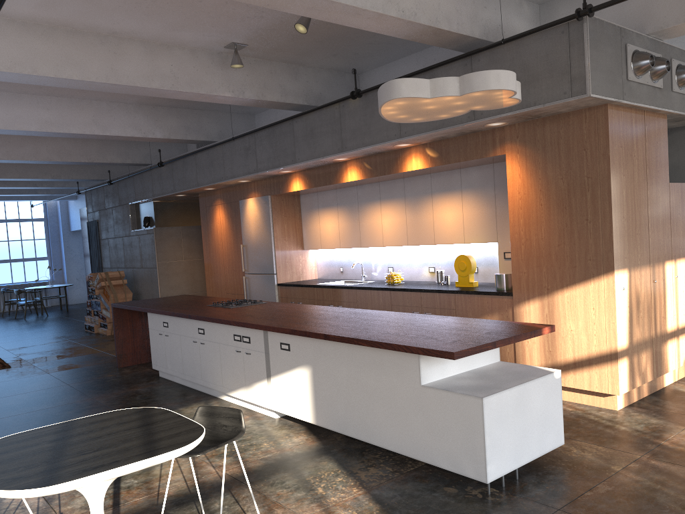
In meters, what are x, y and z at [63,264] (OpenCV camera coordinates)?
(-10.42, -0.18, 20.31)

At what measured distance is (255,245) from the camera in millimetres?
9665

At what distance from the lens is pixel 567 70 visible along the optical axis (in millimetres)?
4821

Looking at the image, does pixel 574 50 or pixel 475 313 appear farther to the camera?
pixel 475 313

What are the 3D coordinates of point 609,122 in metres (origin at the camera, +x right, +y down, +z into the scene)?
(2.09, -1.27, 5.11)

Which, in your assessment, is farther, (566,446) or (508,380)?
(566,446)

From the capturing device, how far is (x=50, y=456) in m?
2.33

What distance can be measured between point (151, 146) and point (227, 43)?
6.26 meters

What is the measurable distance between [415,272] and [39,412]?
15.9ft

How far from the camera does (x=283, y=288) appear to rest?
9270 millimetres

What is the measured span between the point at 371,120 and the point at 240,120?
4.41 m

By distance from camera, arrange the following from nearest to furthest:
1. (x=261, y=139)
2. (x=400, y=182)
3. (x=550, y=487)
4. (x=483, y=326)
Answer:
(x=550, y=487)
(x=483, y=326)
(x=400, y=182)
(x=261, y=139)

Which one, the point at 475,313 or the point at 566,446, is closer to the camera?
the point at 566,446

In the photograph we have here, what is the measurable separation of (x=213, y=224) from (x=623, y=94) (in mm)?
7734

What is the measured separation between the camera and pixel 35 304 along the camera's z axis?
18093mm

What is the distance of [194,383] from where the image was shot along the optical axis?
7.17 meters

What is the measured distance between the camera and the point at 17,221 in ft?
64.5

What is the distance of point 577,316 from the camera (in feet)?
18.0

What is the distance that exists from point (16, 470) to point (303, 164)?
20.3ft

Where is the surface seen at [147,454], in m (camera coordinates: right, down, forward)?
(-0.85, 0.71, 2.28)

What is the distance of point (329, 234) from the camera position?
916 cm

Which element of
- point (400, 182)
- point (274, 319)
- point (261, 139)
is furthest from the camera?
point (261, 139)

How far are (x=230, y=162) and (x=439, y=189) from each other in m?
3.60
